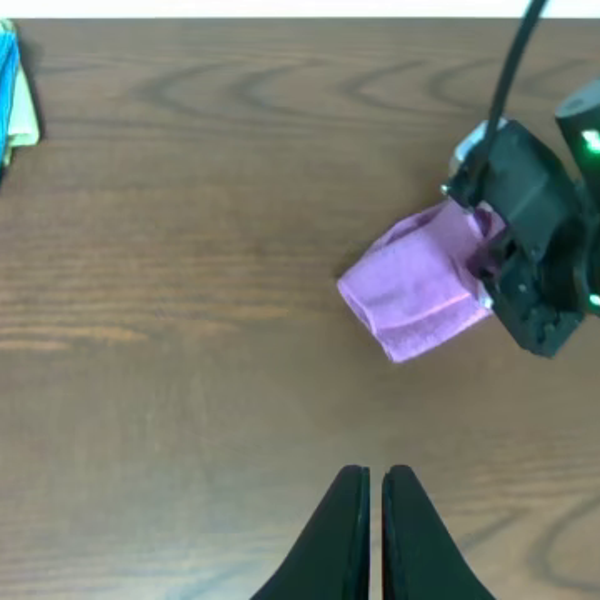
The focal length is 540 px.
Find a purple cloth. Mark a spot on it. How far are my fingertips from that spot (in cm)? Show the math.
Where the fingertips would meet: at (367, 493), depth ~ 9.5 cm
Purple cloth: at (407, 289), depth ~ 45.0 cm
Ahead = object depth - fingertip depth = 45.0 - 9.5 = 35.5 cm
Right of the fingertips ~ 3.0 cm
Down from the fingertips ~ -4.4 cm
Distance = sqrt(ahead**2 + right**2 + down**2) = sqrt(35.5**2 + 3.0**2 + (-4.4)**2) = 35.9 cm
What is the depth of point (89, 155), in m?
0.492
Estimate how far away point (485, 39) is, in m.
0.620
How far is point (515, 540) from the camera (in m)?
0.429
